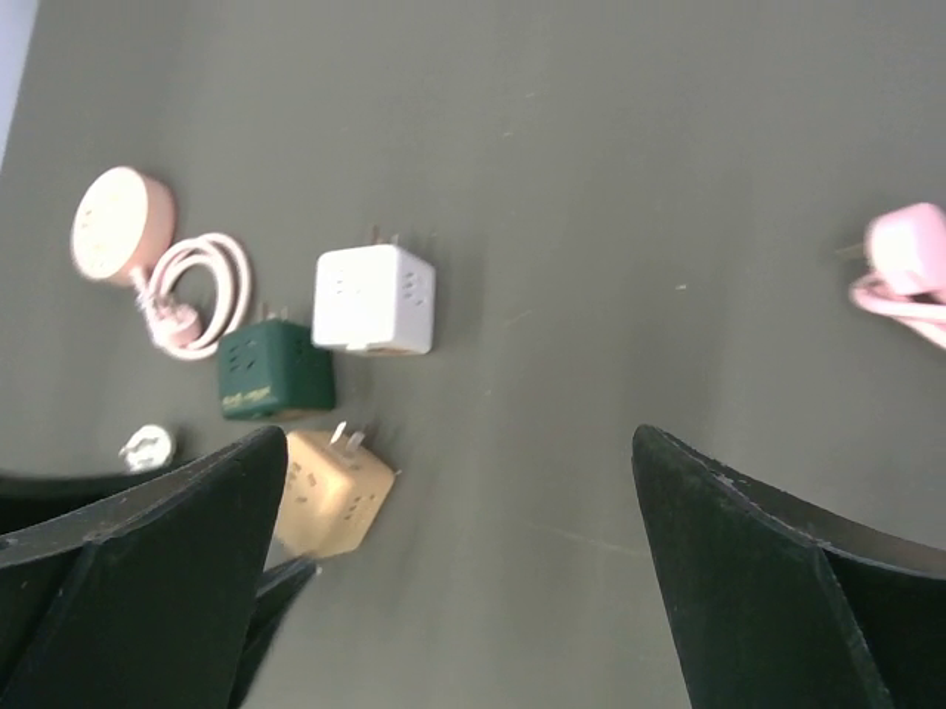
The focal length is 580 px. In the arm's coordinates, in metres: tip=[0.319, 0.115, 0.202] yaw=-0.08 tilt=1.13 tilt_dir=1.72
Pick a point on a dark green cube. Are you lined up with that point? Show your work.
Dark green cube: at (277, 377)
Going straight down, the gripper lands at: (610, 461)
Error right in the picture: about -0.193 m
Error up in the picture: about 0.052 m
Picture right, in the arm's axes = (cos(yaw), sin(yaw)) = (cos(-0.08), sin(-0.08)) = (0.997, -0.080)
Picture up, in the arm's axes = (-sin(yaw), cos(yaw)) = (0.080, 0.997)
Move = error right * picture right + error up * picture up = -0.193 * (0.997, -0.080) + 0.052 * (0.080, 0.997) = (-0.188, 0.067) m
New position = tip + move = (0.319, 0.115) + (-0.188, 0.067) = (0.131, 0.182) m
Distance to move = sqrt((-0.188)^2 + 0.067^2) = 0.200 m
Lined up (within 0.02 m)? 0.200 >= 0.02, so no
